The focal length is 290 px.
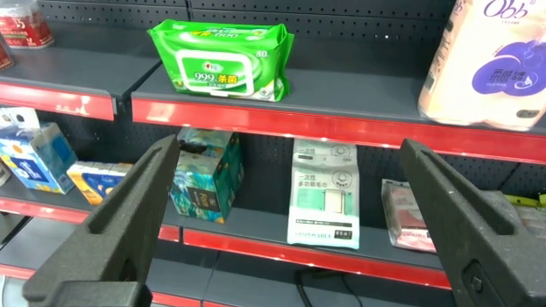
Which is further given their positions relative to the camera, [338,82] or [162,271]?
[162,271]

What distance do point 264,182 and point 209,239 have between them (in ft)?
0.730

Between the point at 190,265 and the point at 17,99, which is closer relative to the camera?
the point at 17,99

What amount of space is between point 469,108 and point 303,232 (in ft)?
1.346

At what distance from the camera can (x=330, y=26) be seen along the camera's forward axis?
0.609 meters

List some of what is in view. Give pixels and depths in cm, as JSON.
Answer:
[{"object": "green wipes pack", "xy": [223, 61], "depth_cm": 39.7}]

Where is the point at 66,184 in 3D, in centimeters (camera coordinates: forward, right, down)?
(72.7, -52.8, 7.9)

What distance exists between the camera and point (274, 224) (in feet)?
2.315

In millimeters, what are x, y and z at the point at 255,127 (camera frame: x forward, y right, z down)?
(437, -27, -39)

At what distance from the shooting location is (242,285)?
91.4 centimetres

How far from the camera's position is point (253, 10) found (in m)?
0.611

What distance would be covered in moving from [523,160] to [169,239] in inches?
27.19

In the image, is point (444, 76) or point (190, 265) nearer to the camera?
point (444, 76)

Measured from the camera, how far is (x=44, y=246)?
38.22 inches

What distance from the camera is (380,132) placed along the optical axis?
0.421 metres

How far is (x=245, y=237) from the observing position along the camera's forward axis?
667mm

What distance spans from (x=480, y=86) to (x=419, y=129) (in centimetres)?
8.7

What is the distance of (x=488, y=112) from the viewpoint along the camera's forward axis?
39.2 cm
